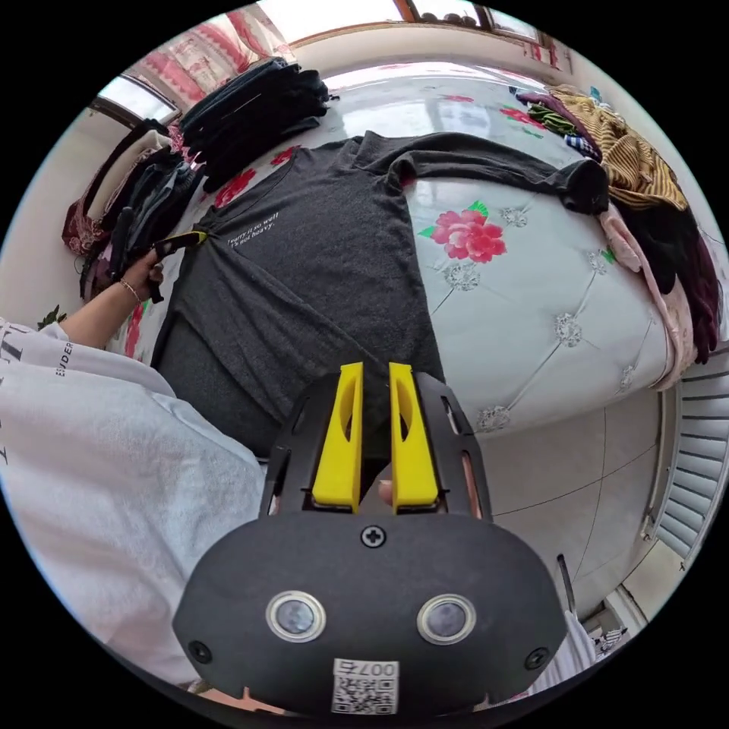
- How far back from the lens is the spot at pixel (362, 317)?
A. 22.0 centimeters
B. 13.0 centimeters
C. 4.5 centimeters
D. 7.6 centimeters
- A. 22.0 centimeters
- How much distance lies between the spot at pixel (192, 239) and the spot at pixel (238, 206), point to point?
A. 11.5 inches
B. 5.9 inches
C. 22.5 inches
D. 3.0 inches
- B. 5.9 inches
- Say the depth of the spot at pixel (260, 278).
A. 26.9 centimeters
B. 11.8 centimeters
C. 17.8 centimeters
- A. 26.9 centimeters
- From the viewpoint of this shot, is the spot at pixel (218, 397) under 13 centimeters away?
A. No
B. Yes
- A. No
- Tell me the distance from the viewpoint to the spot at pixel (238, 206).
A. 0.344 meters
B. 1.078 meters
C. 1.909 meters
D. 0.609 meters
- A. 0.344 meters
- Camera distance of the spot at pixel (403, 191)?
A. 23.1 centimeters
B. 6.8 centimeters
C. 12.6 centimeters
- A. 23.1 centimeters
